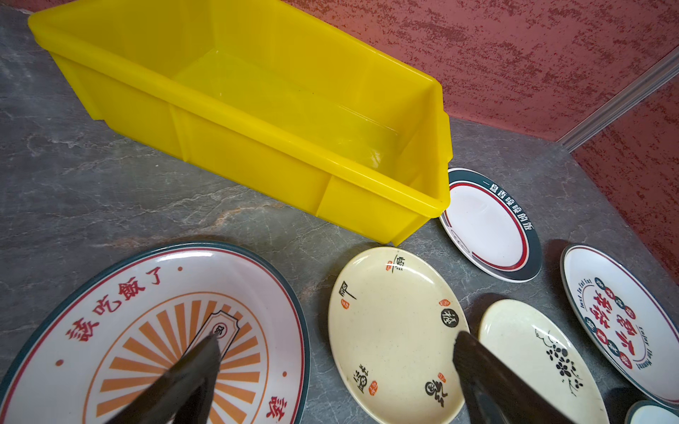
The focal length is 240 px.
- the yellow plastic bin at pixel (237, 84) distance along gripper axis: 0.34 meters
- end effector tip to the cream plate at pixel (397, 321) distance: 0.17 meters
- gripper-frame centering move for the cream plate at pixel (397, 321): right 0.06 meters, then down 0.12 meters
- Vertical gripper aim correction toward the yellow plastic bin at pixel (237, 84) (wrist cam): up
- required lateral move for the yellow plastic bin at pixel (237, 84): left
